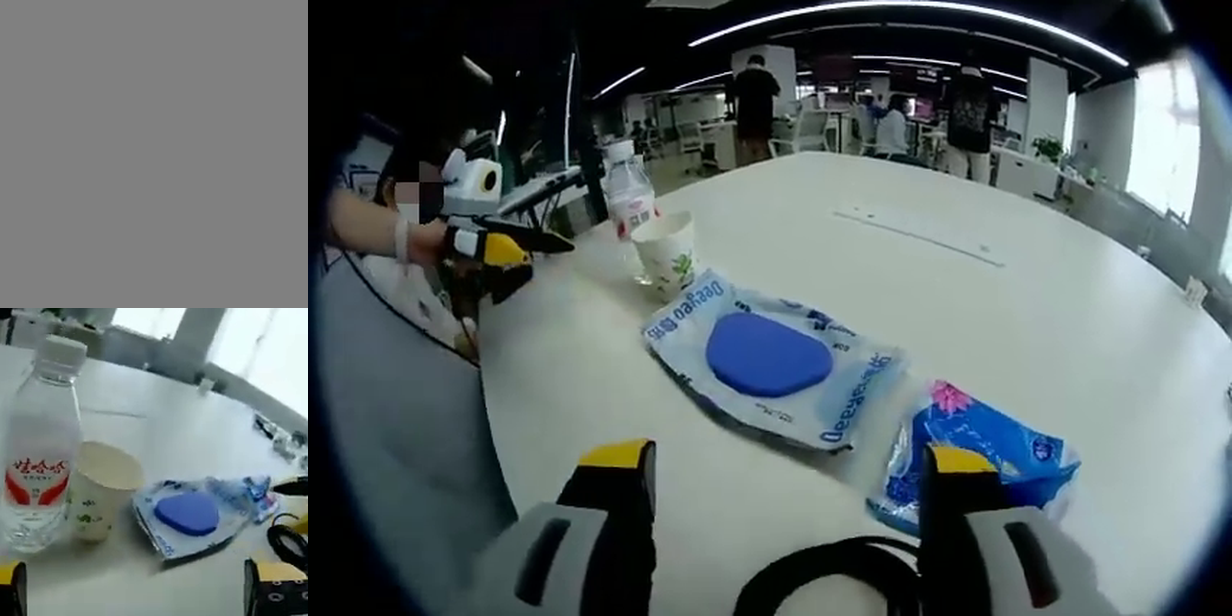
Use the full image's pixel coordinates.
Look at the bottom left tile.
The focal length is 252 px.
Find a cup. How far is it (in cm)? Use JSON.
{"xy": [103, 489], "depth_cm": 19.7}
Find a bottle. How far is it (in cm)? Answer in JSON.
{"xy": [42, 461], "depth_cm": 15.3}
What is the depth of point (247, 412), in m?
1.538
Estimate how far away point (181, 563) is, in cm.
26.0
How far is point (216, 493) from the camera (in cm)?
39.1
